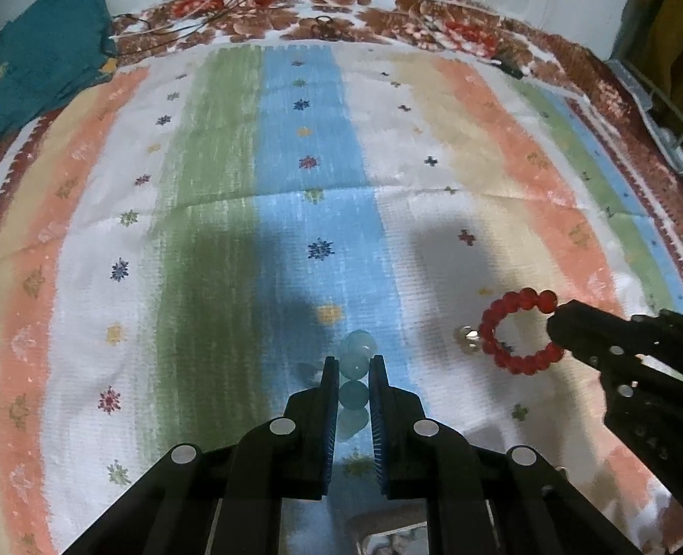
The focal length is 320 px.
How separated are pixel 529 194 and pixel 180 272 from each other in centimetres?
40.2

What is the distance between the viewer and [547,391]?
0.231 meters

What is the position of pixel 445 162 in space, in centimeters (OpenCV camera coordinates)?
(12.2, -13.7, 34.7)

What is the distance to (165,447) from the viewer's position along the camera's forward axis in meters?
0.179

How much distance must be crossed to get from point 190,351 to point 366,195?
0.213 metres

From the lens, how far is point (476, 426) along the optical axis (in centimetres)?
21.6

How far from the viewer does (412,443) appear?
0.236 feet

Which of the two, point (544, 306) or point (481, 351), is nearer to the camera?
point (544, 306)

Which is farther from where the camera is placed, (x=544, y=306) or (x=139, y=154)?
(x=139, y=154)

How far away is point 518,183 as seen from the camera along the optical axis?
13.92 inches

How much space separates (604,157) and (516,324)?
1.800 ft

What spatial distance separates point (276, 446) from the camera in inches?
2.71

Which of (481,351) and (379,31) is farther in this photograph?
(379,31)

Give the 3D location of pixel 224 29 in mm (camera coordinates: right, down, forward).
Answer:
(-250, -525, 488)

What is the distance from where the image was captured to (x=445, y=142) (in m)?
0.368

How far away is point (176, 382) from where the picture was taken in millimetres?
205

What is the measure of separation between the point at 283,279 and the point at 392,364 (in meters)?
0.111

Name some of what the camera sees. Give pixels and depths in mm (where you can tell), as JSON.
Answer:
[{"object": "striped blanket", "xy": [223, 218], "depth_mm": 279}, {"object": "pale blue bead bracelet", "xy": [354, 387]}, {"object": "small silvery charm", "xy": [470, 340], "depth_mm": 249}]
